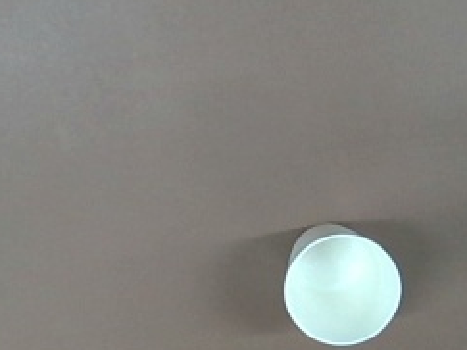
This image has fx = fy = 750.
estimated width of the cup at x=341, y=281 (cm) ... 7.7
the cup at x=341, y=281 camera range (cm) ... 49.3
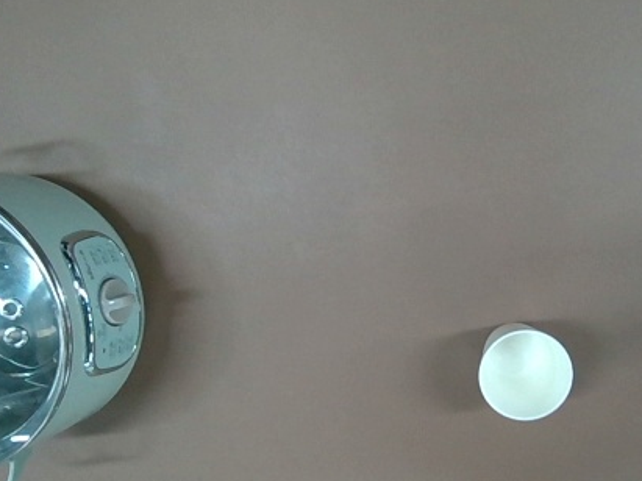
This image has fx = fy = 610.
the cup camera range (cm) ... 49.8
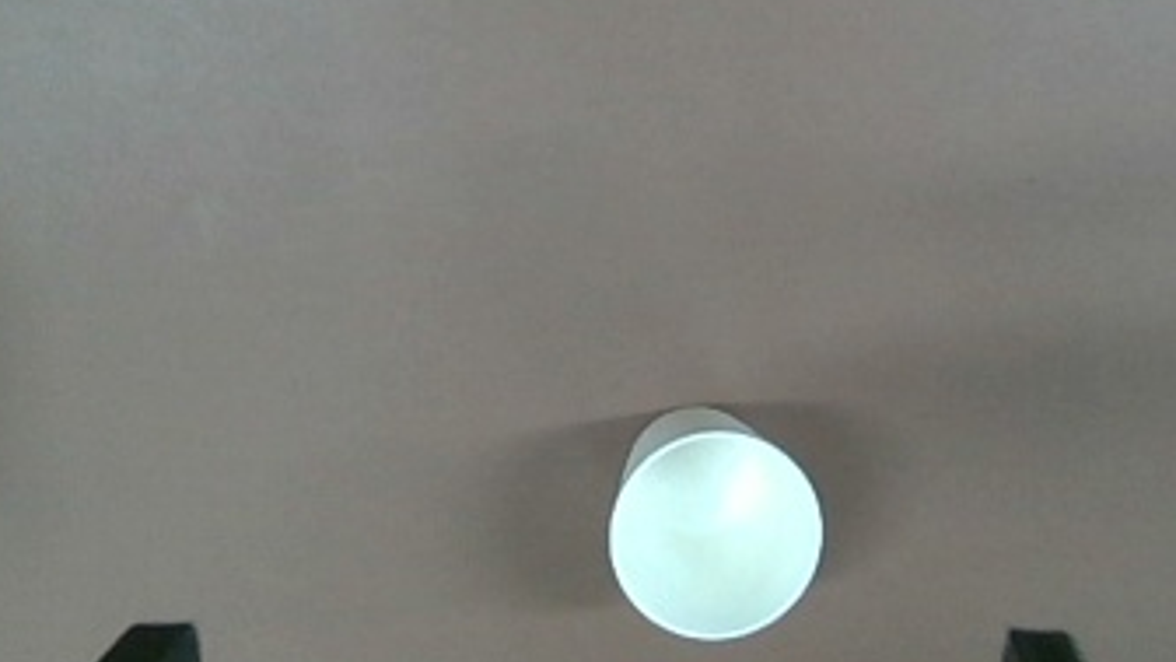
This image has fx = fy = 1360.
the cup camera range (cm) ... 48.3
